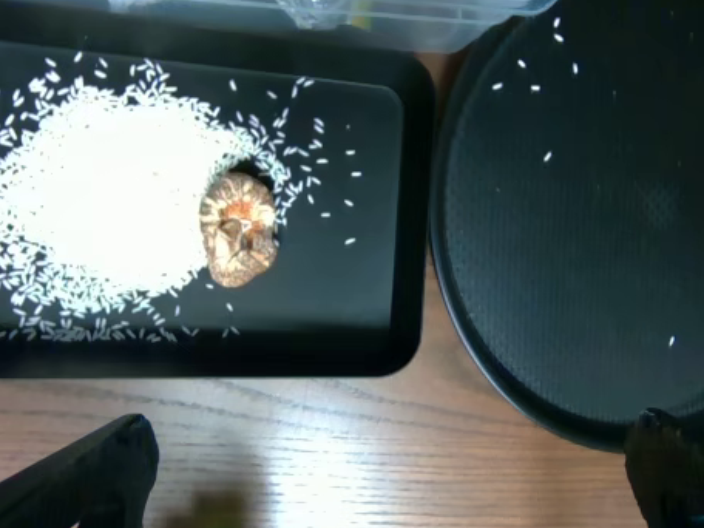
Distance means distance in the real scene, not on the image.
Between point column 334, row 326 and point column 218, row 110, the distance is 14.9 centimeters.
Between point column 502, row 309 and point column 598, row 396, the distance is 10.4 centimeters.
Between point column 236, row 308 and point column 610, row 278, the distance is 26.0 centimeters.
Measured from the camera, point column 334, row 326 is 32.7 centimeters away.
